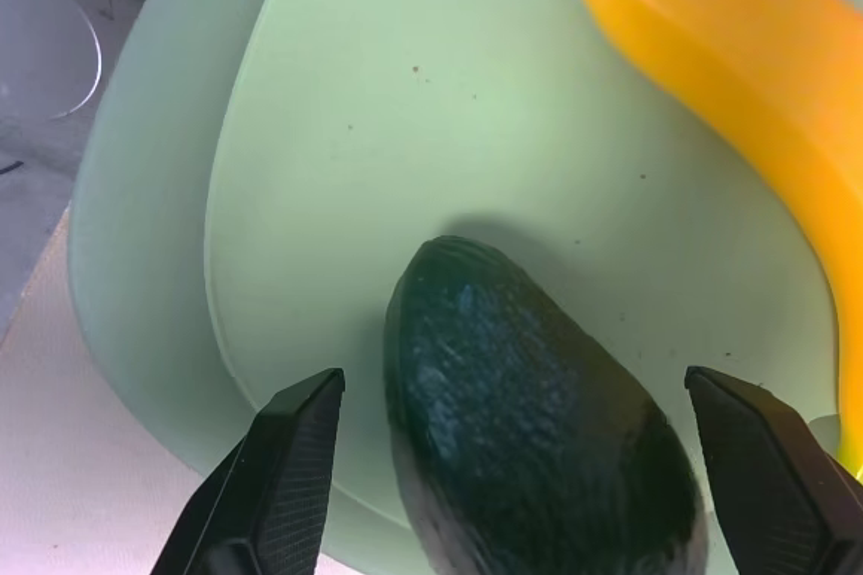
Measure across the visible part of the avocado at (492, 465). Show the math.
True size ≈ 5.3 cm
Opposite edges: (404, 507), (647, 393)
Size in the image = √((647 - 404)² + (507 - 393)²) = 268 px
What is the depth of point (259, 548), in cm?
8.1
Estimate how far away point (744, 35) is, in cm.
12.2
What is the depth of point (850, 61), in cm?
12.1
